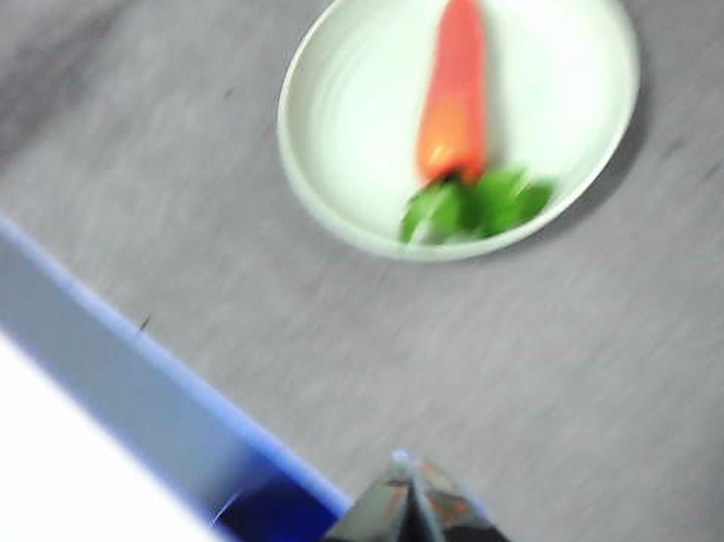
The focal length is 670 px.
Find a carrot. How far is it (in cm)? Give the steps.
Position in the image: (452, 143)
Edge pixels: (429, 87), (484, 87)
Size in pixels = 484 - 429 = 55 px
True size ~ 3.1 cm
Distance = focal length * true size / size in pixels = 670 * 3.1 / 55 = 37.8 cm
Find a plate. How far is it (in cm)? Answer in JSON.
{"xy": [560, 46], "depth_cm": 39.9}
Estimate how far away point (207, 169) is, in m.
0.43
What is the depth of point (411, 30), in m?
0.43
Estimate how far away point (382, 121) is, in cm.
41.6
